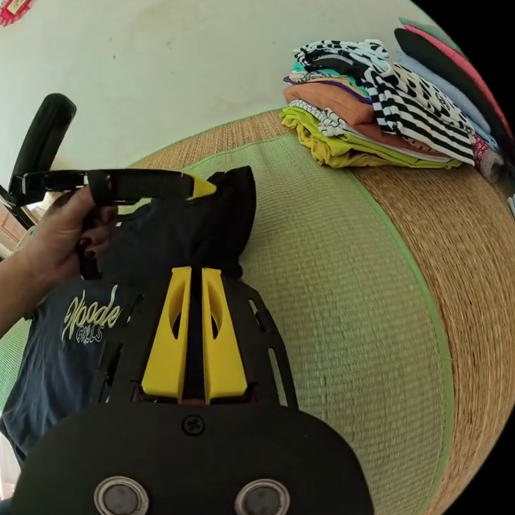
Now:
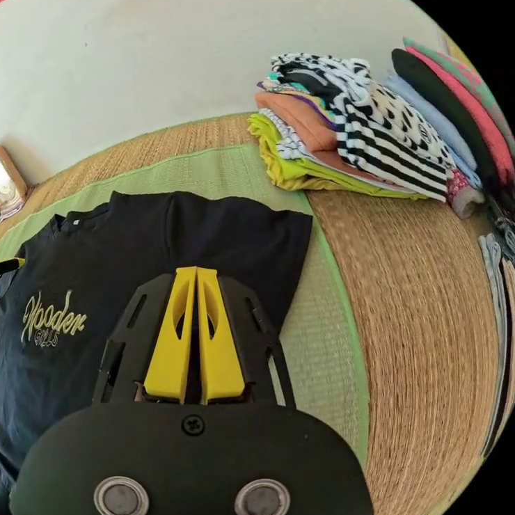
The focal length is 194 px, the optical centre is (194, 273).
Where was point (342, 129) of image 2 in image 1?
[377, 100]
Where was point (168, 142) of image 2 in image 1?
[205, 144]
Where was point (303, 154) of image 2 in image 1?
[345, 129]
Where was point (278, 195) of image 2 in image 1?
[327, 174]
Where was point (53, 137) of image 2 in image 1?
[89, 150]
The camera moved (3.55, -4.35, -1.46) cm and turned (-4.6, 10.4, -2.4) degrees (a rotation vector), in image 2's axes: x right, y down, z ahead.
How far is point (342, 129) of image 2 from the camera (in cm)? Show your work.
In image 1: (377, 100)
Lens distortion: too large to triangulate
Depth ≈ 13.8 cm
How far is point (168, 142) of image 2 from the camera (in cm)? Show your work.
In image 1: (205, 144)
Lens distortion: too large to triangulate
Depth ≈ 47.0 cm
